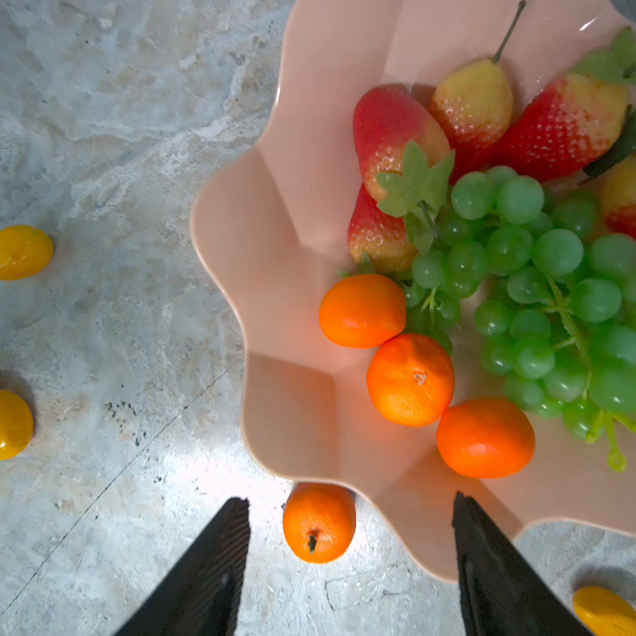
Please find the distance between the fruit bowl at column 282, row 231 and the gripper's fingertips. Tell me briefly.
12.5 centimetres, roughly.

